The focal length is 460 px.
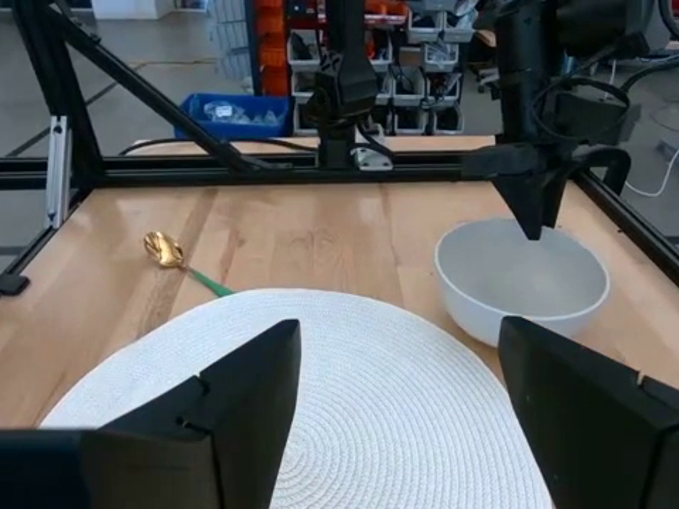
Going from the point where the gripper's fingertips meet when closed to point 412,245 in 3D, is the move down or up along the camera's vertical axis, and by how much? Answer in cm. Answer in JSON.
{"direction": "up", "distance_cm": 3.0}

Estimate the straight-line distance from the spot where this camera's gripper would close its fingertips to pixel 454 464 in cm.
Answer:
24.9

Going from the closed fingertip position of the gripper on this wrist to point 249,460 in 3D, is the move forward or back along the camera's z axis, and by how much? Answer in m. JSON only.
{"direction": "back", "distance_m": 0.037}

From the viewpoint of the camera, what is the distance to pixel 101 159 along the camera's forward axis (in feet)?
2.158

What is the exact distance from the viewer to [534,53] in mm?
384

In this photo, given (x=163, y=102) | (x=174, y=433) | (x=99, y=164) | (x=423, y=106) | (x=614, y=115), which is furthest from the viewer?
(x=423, y=106)

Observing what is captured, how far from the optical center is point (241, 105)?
221.5 cm

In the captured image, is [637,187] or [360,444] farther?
[637,187]

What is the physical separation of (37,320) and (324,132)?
0.414 meters

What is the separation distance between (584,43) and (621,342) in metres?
0.261

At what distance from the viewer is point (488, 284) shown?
45.2 centimetres

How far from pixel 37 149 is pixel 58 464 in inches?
126.32

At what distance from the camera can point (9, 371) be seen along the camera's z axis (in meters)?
0.388

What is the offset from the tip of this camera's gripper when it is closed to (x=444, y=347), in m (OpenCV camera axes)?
(0.080, 0.064, 0.294)

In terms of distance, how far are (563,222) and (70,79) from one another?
2.156ft

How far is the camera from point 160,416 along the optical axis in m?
0.061

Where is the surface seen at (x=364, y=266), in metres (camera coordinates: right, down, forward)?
(0.028, 0.013, 0.504)

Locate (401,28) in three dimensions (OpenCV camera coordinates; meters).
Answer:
(0.265, -0.964, 1.935)

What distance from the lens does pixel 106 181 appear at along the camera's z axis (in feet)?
2.173

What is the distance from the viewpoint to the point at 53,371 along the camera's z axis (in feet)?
1.272

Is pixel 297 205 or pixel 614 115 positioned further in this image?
pixel 297 205

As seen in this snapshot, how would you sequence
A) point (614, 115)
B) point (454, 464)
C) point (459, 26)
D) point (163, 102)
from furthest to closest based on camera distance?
point (459, 26)
point (163, 102)
point (614, 115)
point (454, 464)

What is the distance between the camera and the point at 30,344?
1.357 ft

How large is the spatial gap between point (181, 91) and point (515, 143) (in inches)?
130.30

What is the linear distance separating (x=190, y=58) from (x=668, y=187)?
3.533 metres

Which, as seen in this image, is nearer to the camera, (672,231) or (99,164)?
(99,164)

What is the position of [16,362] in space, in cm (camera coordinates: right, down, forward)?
(-27.6, 9.3, 39.5)
